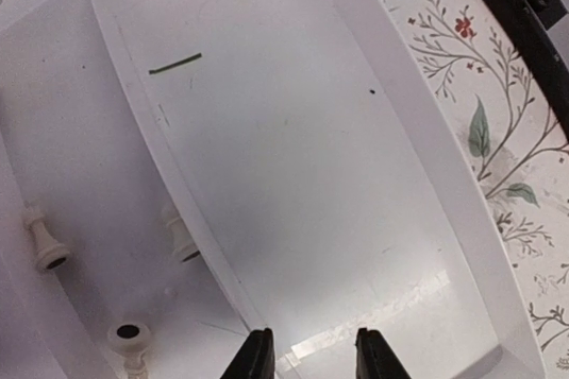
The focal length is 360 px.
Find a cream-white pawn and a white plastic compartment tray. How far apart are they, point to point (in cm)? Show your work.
Cream-white pawn: at (52, 252), depth ≈ 12.5 cm
White plastic compartment tray: at (319, 179), depth ≈ 15.7 cm
Offset in the image plane ≈ 11.9 cm
Depth offset = 15.7 − 12.5 = 3.2 cm
Straight-line distance = √(offset in the image plane² + depth offset²) = √(11.9² + 3.2²) = 12.3 cm
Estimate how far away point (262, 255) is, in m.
0.151
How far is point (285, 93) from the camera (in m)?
0.158
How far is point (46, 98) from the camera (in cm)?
13.9
